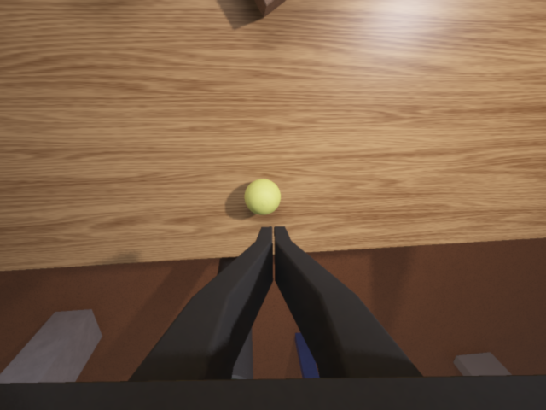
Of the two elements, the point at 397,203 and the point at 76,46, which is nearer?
the point at 76,46

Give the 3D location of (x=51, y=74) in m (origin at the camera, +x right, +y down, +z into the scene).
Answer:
(-0.201, -0.118, 0.225)

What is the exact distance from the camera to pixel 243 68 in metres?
0.24

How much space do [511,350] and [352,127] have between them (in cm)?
255.2

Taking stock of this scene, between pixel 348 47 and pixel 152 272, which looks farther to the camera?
pixel 152 272

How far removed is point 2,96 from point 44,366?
1.29 meters

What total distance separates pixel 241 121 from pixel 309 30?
0.10 meters

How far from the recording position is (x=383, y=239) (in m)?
0.34

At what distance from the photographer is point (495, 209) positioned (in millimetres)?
336

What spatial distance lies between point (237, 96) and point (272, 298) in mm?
1299

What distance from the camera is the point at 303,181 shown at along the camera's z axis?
0.29m

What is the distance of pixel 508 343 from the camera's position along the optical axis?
1.78 m

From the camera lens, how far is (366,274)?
138.1 centimetres

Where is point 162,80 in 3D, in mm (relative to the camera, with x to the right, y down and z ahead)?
(-105, -118, 236)

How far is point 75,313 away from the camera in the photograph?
1.25 m

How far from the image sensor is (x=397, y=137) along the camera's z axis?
0.28m
